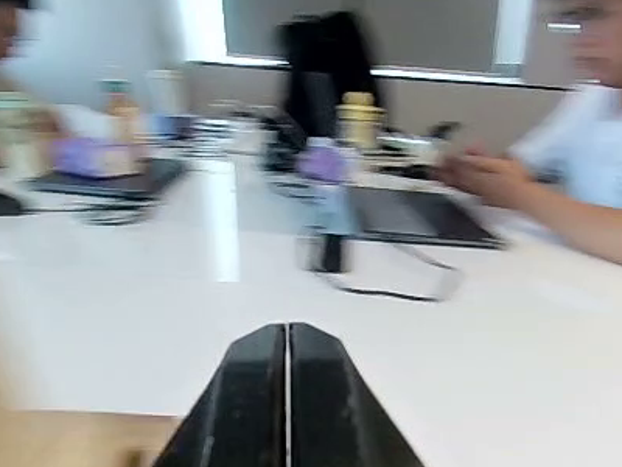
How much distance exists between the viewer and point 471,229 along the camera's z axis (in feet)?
2.63

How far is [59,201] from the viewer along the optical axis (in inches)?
32.52

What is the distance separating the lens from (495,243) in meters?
0.76

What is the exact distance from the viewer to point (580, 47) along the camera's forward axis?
801 millimetres

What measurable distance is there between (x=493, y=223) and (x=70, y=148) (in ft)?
2.62

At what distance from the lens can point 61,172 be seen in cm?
96.5

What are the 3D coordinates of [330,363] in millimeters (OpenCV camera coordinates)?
(3, 21, 74)

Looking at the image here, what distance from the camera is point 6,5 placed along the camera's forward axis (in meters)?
1.08

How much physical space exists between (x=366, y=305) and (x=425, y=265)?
163 millimetres

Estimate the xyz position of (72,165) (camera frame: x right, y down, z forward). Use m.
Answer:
(-0.460, -0.127, 0.939)

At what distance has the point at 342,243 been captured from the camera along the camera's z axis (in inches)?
28.49

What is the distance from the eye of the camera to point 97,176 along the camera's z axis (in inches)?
36.81

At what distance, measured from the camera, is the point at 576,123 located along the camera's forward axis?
3.102ft

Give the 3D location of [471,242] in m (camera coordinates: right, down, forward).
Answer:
(0.251, 0.015, 0.747)

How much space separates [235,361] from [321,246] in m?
0.63
